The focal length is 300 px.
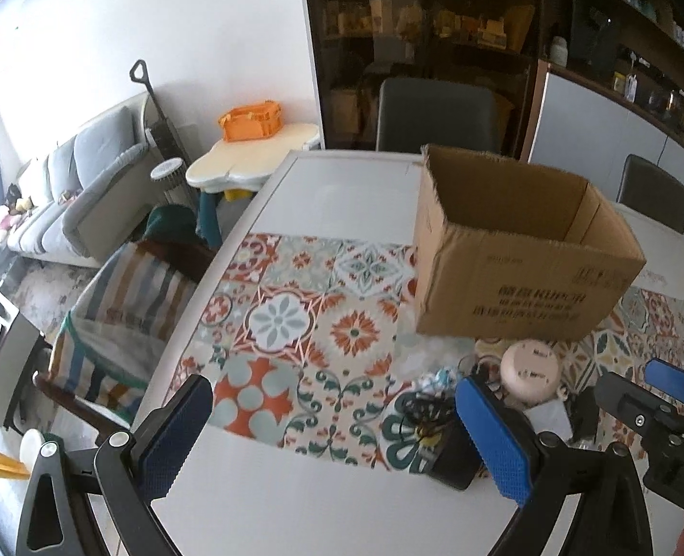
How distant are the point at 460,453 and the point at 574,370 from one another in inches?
7.70

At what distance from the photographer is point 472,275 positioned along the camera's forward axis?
8.93 inches

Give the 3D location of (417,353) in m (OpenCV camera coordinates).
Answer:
(0.082, 0.080, 0.305)

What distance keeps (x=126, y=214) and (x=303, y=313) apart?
5.764 feet

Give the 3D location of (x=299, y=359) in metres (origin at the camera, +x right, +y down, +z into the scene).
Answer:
(-0.046, 0.088, 0.310)

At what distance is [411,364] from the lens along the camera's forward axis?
0.975 ft

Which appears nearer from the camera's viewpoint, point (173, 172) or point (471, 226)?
point (471, 226)

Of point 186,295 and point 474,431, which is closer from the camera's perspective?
point 474,431

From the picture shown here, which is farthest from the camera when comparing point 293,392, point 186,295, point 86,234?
point 86,234

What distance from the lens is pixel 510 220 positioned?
334 mm

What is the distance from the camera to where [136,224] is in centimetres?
157.2

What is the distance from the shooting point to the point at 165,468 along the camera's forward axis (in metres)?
0.062

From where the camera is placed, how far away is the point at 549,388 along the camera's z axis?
227 mm

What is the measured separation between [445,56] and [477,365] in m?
1.147

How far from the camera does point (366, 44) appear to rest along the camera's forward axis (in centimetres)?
88.1

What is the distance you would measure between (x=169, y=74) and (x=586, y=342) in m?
2.138

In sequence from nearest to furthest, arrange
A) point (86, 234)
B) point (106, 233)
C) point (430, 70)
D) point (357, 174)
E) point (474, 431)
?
1. point (474, 431)
2. point (357, 174)
3. point (430, 70)
4. point (86, 234)
5. point (106, 233)

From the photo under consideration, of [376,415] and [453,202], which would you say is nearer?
[376,415]

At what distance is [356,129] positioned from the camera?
1198mm

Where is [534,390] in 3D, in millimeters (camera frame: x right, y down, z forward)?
(189, 107, 230)

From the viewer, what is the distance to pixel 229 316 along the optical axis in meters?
0.353

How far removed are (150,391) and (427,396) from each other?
0.311 m

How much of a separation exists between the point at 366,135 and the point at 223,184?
0.663m
